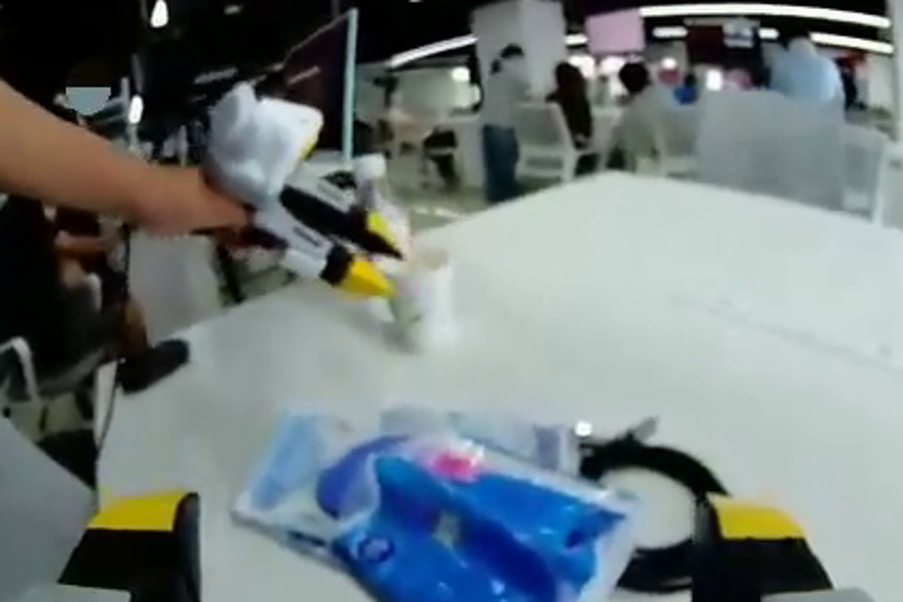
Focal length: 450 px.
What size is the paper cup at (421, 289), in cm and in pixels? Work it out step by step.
Actual span ≈ 10.5 cm
Edges: (418, 247), (426, 349)
Span in pixels = √((426 − 418)² + (349 − 247)²) = 102 px
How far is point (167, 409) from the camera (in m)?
0.39
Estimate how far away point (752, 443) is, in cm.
24.8
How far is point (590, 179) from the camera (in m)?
1.02
